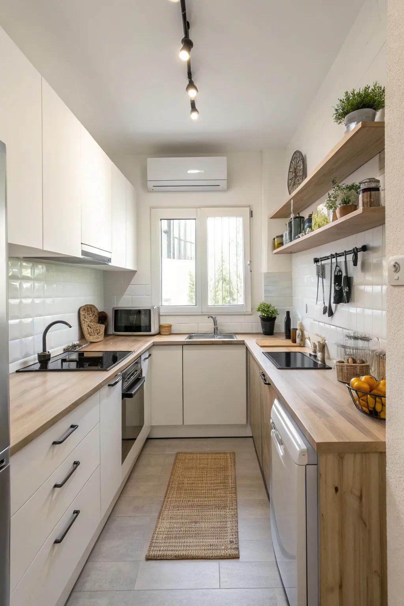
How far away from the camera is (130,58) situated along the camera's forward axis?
82.7 inches

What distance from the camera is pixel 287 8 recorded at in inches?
68.5

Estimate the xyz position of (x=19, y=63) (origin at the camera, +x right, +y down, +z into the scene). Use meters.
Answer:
(-0.76, -0.99, 1.43)

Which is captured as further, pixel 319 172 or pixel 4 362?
pixel 319 172

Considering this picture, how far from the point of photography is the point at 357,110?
1516 millimetres

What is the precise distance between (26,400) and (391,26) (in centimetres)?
186

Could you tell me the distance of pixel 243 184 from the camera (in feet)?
12.1

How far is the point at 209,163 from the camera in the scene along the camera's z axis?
345 centimetres

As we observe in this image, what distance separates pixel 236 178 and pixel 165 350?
1.95 meters

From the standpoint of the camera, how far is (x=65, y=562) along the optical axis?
139 cm

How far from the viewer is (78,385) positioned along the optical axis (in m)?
1.71

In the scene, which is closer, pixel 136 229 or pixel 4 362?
pixel 4 362

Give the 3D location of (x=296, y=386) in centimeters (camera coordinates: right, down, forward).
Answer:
(47, 42, 174)

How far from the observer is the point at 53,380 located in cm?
183

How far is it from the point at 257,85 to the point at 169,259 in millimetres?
1858

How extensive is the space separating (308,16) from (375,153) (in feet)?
2.73

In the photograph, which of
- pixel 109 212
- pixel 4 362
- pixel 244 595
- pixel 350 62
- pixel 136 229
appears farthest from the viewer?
pixel 136 229

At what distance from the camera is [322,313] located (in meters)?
2.54

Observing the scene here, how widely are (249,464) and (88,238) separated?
6.84ft

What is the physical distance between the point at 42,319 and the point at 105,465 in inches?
42.0

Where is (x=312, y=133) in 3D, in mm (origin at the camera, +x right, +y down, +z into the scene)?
(848, -1296, 2652)

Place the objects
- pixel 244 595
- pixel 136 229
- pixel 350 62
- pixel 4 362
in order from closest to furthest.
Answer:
pixel 4 362, pixel 244 595, pixel 350 62, pixel 136 229

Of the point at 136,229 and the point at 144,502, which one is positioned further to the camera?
the point at 136,229
